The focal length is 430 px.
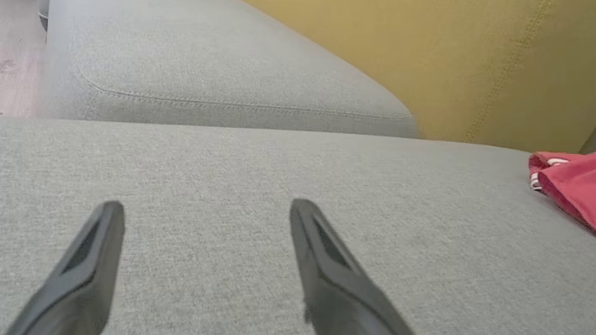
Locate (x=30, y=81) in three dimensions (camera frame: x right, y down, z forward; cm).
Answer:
(-80.8, -26.9, 116.6)

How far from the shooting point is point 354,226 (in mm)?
257

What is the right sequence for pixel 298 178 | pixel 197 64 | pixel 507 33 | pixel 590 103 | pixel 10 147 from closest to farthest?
pixel 10 147 → pixel 298 178 → pixel 197 64 → pixel 507 33 → pixel 590 103

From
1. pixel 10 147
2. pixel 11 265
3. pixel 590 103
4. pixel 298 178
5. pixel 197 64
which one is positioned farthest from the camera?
pixel 590 103

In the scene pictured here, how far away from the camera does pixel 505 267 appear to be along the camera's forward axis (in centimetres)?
27.4

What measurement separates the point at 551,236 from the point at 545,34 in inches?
17.48

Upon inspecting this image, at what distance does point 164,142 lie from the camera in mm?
300

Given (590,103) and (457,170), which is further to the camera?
(590,103)

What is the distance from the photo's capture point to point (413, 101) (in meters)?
0.80

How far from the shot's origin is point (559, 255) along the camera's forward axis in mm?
315

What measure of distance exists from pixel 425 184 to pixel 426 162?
0.206 feet

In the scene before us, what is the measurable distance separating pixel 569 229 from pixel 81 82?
50.6 cm

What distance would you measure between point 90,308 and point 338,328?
4.5cm

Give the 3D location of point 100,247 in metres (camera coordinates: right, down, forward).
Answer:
(-0.039, 0.016, 0.078)

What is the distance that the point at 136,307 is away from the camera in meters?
0.16

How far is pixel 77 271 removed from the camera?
0.07 meters

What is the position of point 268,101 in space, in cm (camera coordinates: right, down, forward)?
(-4.0, -8.8, 57.3)

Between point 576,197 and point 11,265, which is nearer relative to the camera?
point 11,265

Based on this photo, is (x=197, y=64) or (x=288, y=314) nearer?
(x=288, y=314)

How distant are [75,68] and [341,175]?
1.273 ft

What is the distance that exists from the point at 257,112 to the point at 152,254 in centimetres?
39.4

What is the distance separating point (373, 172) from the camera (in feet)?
1.13

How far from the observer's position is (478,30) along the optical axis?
0.71 metres
